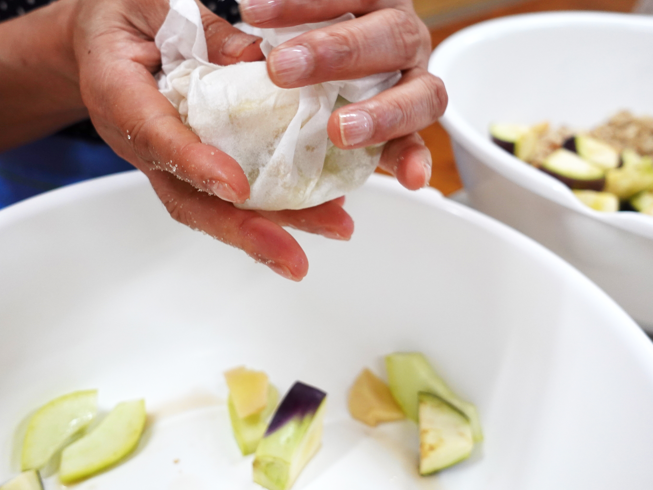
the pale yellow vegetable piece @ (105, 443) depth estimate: 0.362 m.
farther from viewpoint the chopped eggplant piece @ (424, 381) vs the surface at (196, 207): The chopped eggplant piece @ (424, 381).
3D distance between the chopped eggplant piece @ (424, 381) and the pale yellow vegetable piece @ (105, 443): 0.159 m.
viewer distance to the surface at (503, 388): 0.365 m.
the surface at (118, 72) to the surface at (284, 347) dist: 0.181 m.
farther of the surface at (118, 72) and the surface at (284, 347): The surface at (284, 347).
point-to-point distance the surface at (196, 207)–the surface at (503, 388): 0.174 m.
